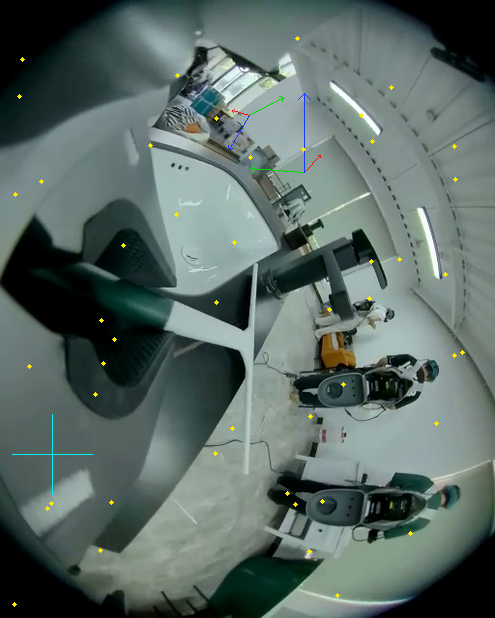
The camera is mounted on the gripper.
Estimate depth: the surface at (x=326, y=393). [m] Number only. 1.22
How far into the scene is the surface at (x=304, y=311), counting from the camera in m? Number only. 2.88
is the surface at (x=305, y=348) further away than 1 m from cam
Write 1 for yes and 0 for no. 1
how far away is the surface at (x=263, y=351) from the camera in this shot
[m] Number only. 1.47
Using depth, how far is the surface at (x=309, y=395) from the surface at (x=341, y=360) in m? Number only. 1.27
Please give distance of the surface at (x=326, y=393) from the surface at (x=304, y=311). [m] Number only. 1.87
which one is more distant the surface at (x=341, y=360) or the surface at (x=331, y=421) surface at (x=341, y=360)
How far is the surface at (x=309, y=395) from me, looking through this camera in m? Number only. 1.48
